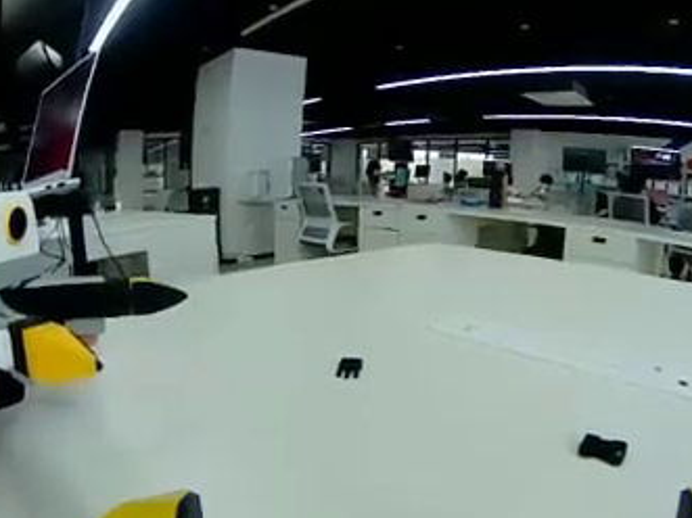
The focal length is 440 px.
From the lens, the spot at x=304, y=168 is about 13.7 feet away.
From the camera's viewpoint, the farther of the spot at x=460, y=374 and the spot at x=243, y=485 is the spot at x=460, y=374.
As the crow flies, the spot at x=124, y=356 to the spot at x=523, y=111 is 17.9 feet.
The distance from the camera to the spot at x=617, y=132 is 15.1 feet.
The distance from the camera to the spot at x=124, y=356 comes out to 1.3 feet.
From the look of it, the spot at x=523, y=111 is 16.2 feet from the camera.
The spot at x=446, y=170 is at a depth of 16.7 feet.
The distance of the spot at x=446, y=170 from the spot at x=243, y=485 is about 17.0 feet.
